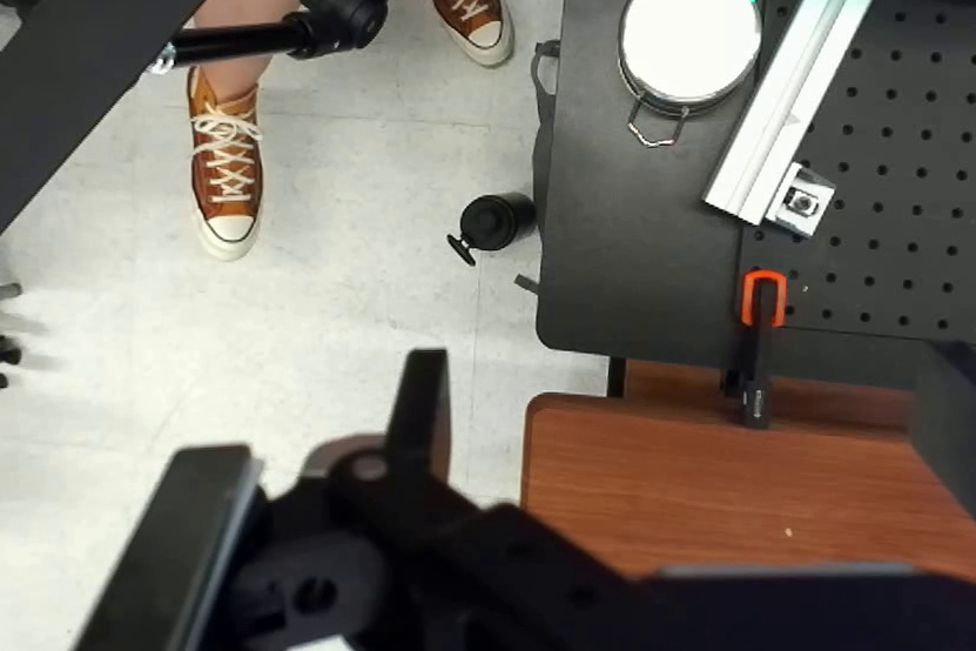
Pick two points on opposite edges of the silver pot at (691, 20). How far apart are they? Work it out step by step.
Actual span ≈ 8.5 cm
Edge pixels: (619, 54), (760, 35)
Span in the image = √((760 - 619)² + (54 - 35)²) = 142 px
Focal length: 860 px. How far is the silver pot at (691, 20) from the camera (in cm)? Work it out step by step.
Distance from the camera = focal length × actual span / span in the image = 860 × 8.5 / 142 = 51.5 cm
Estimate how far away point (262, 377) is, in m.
1.57
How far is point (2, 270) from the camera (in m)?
1.62
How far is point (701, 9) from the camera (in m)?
0.52
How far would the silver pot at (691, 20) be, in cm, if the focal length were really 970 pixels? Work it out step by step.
Distance from the camera = focal length × actual span / span in the image = 970 × 8.5 / 142 = 58.1 cm
